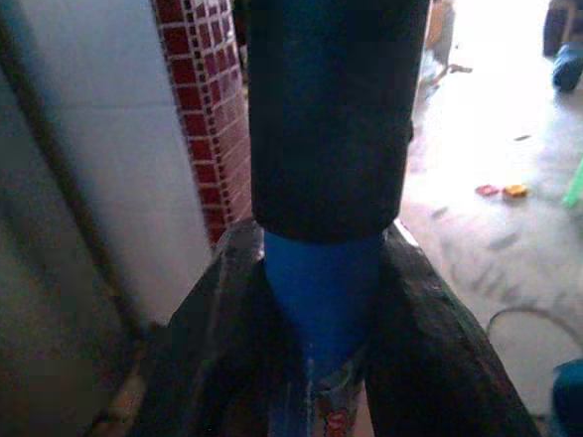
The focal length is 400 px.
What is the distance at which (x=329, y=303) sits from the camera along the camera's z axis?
0.220 ft

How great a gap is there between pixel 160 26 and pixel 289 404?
719 mm

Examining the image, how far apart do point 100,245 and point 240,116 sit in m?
0.480

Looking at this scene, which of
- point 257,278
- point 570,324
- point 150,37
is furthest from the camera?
point 570,324

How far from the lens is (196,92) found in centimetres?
70.8

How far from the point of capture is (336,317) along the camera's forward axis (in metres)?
0.069

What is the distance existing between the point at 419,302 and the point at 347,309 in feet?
0.039

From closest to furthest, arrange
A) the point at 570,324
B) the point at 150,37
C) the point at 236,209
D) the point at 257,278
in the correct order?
the point at 257,278 < the point at 150,37 < the point at 236,209 < the point at 570,324

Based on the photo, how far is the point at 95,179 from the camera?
89.7cm

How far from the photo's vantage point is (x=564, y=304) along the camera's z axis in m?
1.176

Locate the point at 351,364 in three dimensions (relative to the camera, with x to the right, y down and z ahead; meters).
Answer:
(0.011, 0.027, 0.075)

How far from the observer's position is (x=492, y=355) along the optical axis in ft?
0.204

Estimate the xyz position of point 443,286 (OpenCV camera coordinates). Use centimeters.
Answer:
(2.6, 1.2, 7.0)

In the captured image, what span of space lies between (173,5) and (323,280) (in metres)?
0.699

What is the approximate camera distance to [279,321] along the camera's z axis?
71 millimetres

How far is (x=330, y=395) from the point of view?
7.5 centimetres

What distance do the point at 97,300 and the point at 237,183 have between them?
0.440 m

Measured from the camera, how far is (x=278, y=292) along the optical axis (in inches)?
2.70

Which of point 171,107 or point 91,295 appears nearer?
point 171,107

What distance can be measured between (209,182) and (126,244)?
0.331 meters

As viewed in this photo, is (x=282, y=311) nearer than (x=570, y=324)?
Yes

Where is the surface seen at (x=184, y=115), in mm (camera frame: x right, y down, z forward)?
(-198, -189, 739)

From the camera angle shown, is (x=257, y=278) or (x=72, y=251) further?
(x=72, y=251)
